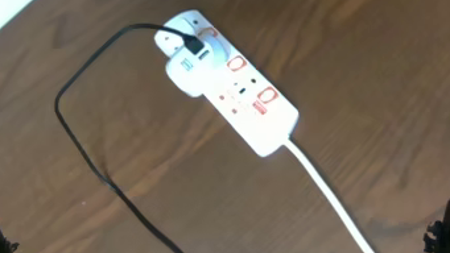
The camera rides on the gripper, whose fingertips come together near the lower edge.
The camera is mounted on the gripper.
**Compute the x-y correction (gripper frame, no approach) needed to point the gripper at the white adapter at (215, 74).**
The in-plane displacement from the gripper axis to the white adapter at (215, 74) amounts to 0.4 cm to the right and 11.2 cm down.

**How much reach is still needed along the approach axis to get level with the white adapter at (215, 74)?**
Along the tool axis, the white adapter at (215, 74) sits beyond the tool tip by 38.4 cm.

